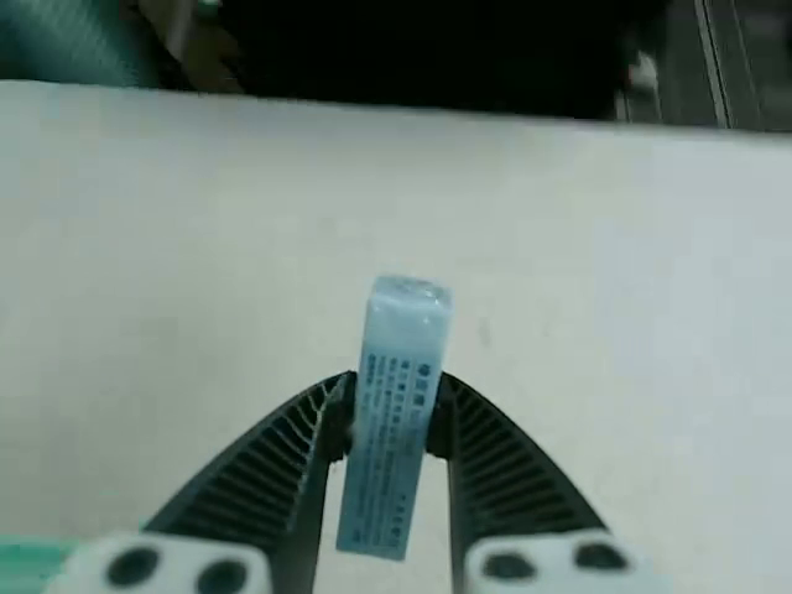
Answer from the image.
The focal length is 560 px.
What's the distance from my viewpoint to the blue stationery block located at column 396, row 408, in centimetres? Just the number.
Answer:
12.4
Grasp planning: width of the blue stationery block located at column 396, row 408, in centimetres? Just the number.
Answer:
1.7
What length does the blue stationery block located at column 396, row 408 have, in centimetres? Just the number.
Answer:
7.0
